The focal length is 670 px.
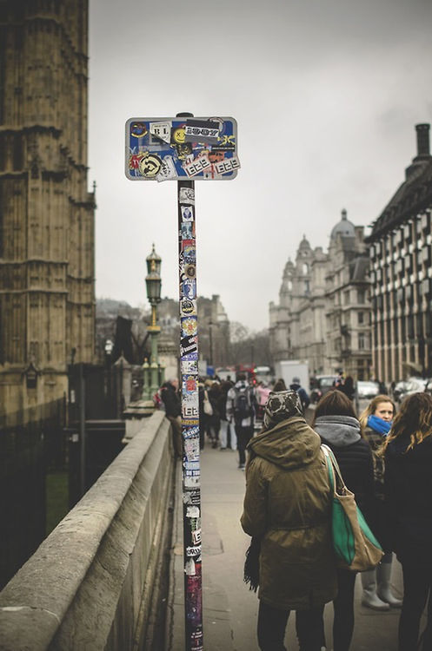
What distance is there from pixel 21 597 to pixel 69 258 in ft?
127

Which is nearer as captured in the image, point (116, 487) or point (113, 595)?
point (113, 595)

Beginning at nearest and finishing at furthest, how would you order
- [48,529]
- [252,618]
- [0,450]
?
[252,618] < [0,450] < [48,529]

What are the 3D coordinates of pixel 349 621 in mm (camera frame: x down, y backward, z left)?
(1931, -4367, -874)

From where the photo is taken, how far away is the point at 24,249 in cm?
3638

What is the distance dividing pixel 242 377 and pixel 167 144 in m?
10.3

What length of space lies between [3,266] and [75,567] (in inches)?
1395

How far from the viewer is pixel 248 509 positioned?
3738 mm

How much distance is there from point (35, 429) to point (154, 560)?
3.37 meters

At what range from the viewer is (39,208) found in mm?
36000

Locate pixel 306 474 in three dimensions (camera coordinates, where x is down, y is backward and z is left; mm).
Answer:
(822, -3691, -499)

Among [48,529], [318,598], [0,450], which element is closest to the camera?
[318,598]

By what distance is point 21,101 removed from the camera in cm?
3647

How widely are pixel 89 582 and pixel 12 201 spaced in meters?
36.3

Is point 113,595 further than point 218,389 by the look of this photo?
No

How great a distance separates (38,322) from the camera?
35.4 m

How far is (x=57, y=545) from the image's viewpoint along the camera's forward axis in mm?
3102

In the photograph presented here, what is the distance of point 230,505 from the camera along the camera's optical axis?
9.95m

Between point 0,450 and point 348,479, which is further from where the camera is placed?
point 0,450

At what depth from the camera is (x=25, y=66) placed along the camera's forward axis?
3578 centimetres

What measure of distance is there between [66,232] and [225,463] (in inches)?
996

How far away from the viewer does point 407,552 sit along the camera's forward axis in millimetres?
4238

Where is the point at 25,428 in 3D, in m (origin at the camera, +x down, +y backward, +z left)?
(1.27, -8.25, 2.35)
